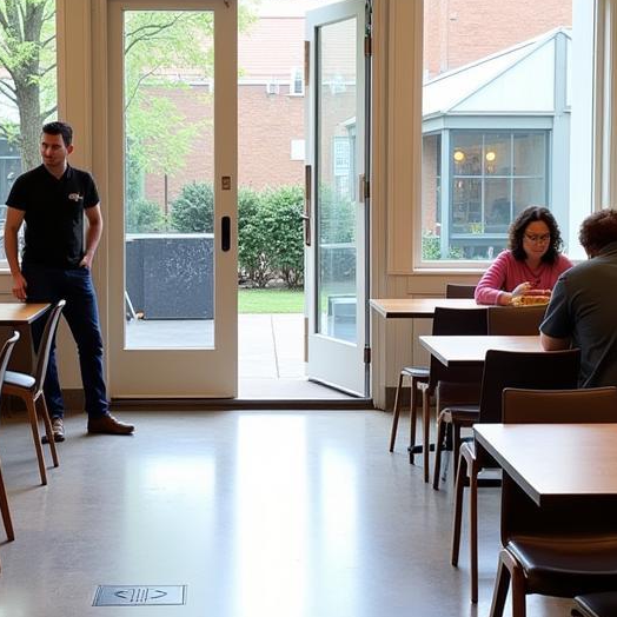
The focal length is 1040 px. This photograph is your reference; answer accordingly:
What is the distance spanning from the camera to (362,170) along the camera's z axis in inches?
260

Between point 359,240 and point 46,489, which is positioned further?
point 359,240

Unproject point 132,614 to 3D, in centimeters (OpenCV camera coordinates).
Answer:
(-59, 101, 352)

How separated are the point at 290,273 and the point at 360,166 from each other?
8.51 metres

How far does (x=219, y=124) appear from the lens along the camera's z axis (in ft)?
21.2

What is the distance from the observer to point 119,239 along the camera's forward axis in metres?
6.48

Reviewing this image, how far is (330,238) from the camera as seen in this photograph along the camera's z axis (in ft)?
22.7

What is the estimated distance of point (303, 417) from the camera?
6.41 meters

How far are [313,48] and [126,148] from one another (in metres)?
1.45

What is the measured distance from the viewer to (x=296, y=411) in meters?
6.57

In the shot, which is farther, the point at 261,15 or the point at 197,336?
the point at 261,15

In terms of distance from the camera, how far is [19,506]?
460cm

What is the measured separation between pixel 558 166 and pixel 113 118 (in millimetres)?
2876

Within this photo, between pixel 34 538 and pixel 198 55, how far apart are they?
337 centimetres

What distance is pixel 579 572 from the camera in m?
2.69

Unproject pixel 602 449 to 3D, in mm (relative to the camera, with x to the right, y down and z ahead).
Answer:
(748, 356, 2736)

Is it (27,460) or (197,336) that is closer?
(27,460)

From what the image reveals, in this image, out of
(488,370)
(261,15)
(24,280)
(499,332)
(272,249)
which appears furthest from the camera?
(272,249)

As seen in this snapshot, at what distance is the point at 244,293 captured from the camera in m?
14.6

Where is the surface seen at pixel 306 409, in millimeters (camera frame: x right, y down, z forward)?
(-15, 630, 6631)

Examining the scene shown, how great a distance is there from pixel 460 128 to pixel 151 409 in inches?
104

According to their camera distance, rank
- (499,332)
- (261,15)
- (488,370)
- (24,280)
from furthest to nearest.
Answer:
(261,15) → (24,280) → (499,332) → (488,370)

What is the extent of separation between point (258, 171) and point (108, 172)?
823 centimetres
